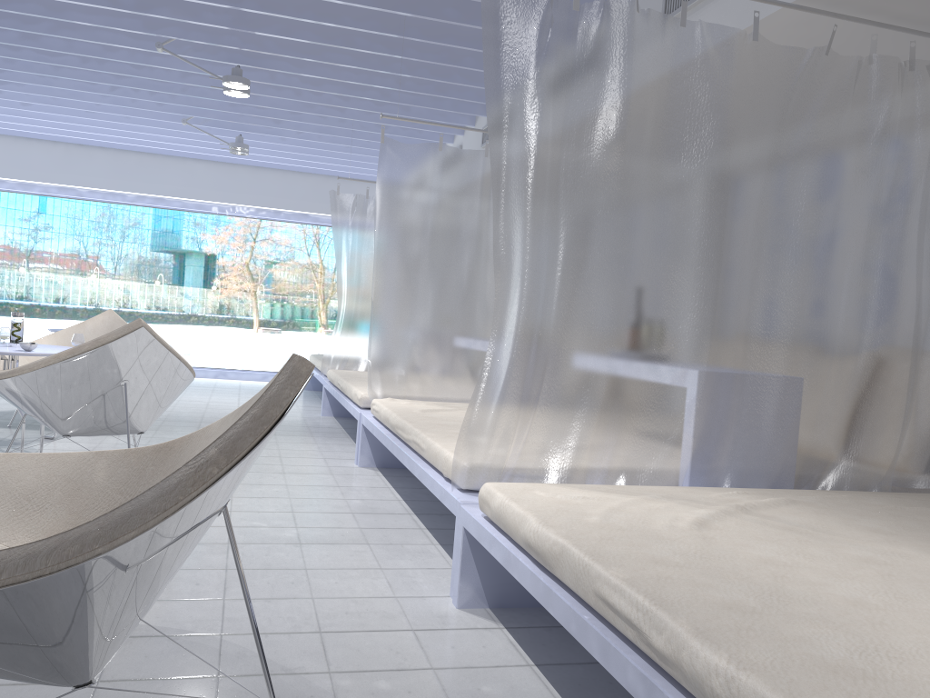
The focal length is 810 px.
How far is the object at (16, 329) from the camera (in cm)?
429.9
